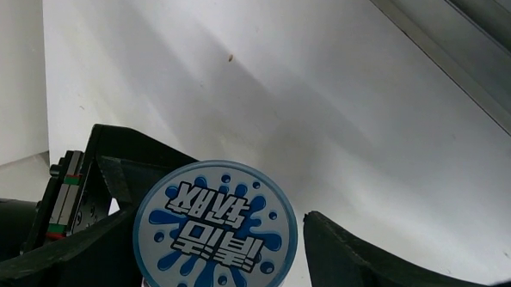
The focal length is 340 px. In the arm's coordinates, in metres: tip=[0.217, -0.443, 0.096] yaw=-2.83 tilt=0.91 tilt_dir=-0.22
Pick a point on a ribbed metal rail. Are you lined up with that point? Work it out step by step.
Ribbed metal rail: at (441, 21)
Spot straight below the gripper: (325, 166)
Offset right in the picture ≈ 0.043 m
Offset up in the picture ≈ 0.079 m
Picture right, in the arm's axes = (cos(yaw), sin(yaw)) = (cos(-2.83), sin(-2.83)) = (-0.952, -0.307)
Picture up, in the arm's axes = (-sin(yaw), cos(yaw)) = (0.307, -0.952)
Move = offset right × picture right + offset up × picture up = 0.043 × (-0.952, -0.307) + 0.079 × (0.307, -0.952) = (-0.017, -0.088) m
Goal = tip + move = (0.217, -0.443) + (-0.017, -0.088) = (0.200, -0.531) m
Length of the move = √((-0.017)² + (-0.088)²) = 0.090 m
Lined up (within 0.02 m)? 0.090 ≥ 0.02, so no
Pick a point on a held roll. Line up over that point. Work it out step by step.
Held roll: at (216, 237)
Spot straight below the gripper: (325, 166)
Offset right in the picture ≈ 0.021 m, ignoring height (the point only appears left of the landing spot because of the viewpoint)
Offset up in the picture ≈ 0.010 m, ignoring height (the point only appears below the landing spot because of the viewpoint)
Picture right, in the arm's axes = (cos(yaw), sin(yaw)) = (cos(-2.83), sin(-2.83)) = (-0.952, -0.307)
Picture up, in the arm's axes = (-sin(yaw), cos(yaw)) = (0.307, -0.952)
Move = offset right × picture right + offset up × picture up = 0.021 × (-0.952, -0.307) + 0.010 × (0.307, -0.952) = (-0.017, -0.016) m
Goal = tip + move = (0.217, -0.443) + (-0.017, -0.016) = (0.200, -0.459) m
Length of the move = √((-0.017)² + (-0.016)²) = 0.023 m
Already lined up (within 0.02 m)? 0.023 ≥ 0.02, so no
